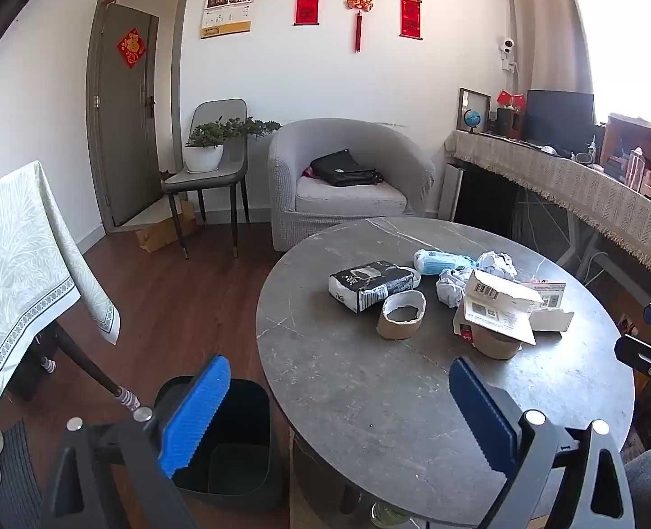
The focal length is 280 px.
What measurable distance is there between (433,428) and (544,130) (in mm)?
1799

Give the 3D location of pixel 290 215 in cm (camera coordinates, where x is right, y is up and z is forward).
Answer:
(-14.5, 20.1, 112.3)

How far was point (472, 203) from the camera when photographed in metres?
1.482

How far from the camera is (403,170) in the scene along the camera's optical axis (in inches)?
46.64

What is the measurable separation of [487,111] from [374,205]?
3.950ft

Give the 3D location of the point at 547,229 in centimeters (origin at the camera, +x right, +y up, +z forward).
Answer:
(128.2, 22.4, 121.7)

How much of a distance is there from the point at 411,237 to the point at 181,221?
1.611 meters

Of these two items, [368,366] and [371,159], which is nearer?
[368,366]

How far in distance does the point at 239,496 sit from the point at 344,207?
103.7 centimetres

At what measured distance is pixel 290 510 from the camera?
42.9 cm

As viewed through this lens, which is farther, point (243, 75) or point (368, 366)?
point (243, 75)

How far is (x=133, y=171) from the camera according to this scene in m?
1.971

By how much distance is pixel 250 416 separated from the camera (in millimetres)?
508

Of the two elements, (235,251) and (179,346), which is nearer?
(179,346)

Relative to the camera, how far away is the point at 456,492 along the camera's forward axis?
0.362ft

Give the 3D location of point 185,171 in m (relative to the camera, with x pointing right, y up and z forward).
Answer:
(-0.775, 0.522, 1.329)

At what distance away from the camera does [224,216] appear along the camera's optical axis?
1.762m

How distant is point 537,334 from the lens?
22.6cm

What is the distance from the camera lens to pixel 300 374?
0.650 feet

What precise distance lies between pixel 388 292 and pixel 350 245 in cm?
14.4

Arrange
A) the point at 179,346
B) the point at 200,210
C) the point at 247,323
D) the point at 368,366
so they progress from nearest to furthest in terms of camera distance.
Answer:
the point at 368,366, the point at 179,346, the point at 247,323, the point at 200,210

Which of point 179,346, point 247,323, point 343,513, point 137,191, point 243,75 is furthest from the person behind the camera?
point 137,191

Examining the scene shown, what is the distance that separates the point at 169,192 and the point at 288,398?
1.350m
